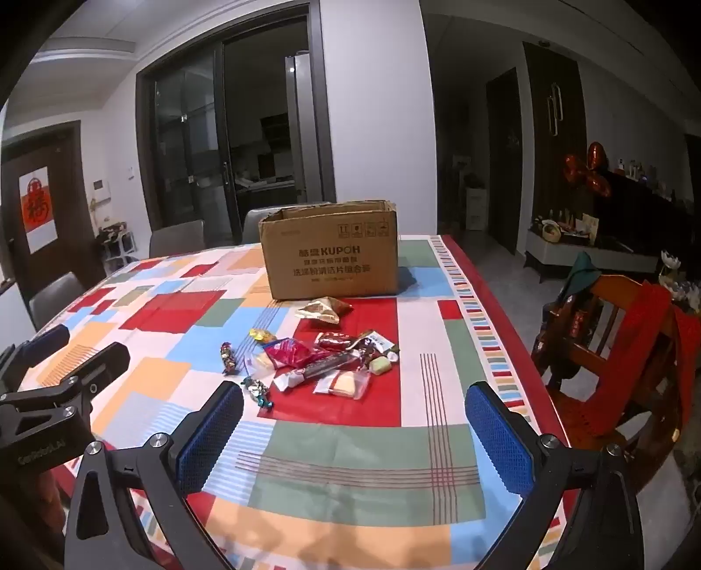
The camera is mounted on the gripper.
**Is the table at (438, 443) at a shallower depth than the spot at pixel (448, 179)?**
Yes.

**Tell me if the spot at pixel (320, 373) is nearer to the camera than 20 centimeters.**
No.

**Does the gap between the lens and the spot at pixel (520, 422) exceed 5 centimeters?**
Yes.

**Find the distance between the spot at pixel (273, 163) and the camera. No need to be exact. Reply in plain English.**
The spot at pixel (273, 163) lies at roughly 351 centimeters from the camera.

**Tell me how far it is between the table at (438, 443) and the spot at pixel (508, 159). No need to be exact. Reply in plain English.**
The segment joining the table at (438, 443) and the spot at pixel (508, 159) has a length of 320 centimeters.

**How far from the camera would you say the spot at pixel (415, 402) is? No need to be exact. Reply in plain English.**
The distance between the lens and the spot at pixel (415, 402) is 28 centimeters.

